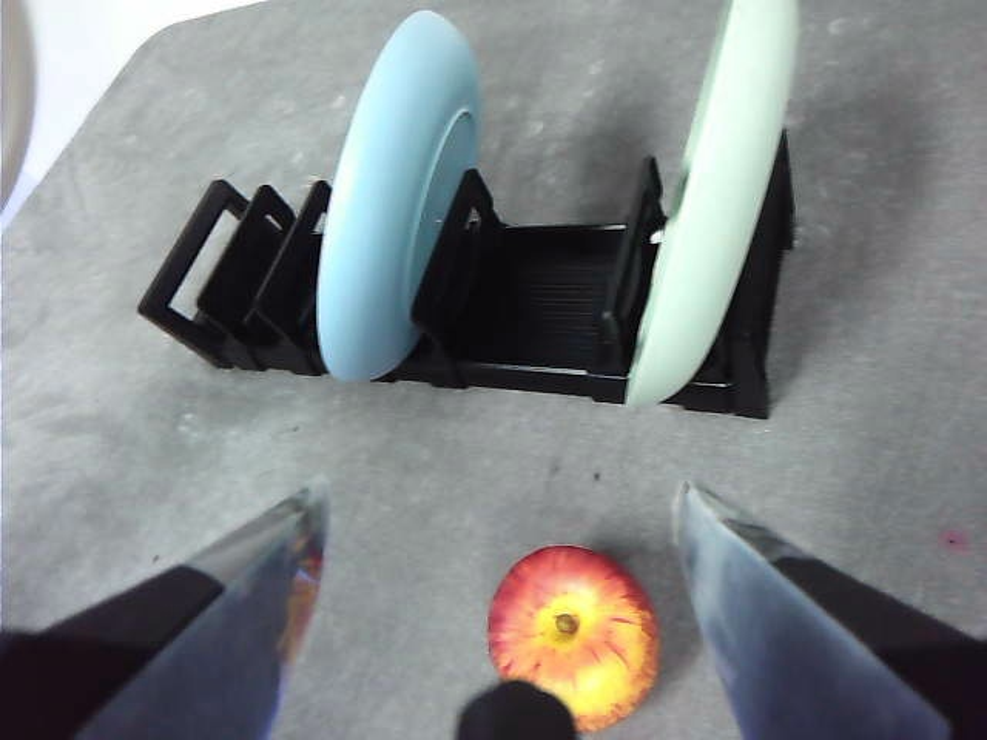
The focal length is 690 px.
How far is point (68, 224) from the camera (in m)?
0.748
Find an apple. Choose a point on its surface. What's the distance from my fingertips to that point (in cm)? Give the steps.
Where the fingertips would meet: at (505, 501), depth ~ 13.4 cm
Apple: at (574, 623), depth ~ 27.8 cm
Forward = object depth - fingertip depth = 27.8 - 13.4 = 14.4 cm
Right of the fingertips ~ 2.7 cm
Down from the fingertips ~ 7.6 cm
Straight-line distance = sqrt(forward**2 + right**2 + down**2) = sqrt(14.4**2 + 2.7**2 + 7.6**2) = 16.5 cm
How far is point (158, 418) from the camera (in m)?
0.533
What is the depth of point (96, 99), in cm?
88.7
